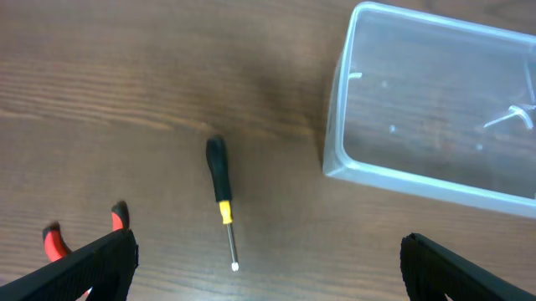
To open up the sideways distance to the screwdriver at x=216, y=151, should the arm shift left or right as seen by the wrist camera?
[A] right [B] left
A
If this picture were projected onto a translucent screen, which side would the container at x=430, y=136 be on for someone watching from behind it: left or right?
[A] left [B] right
A
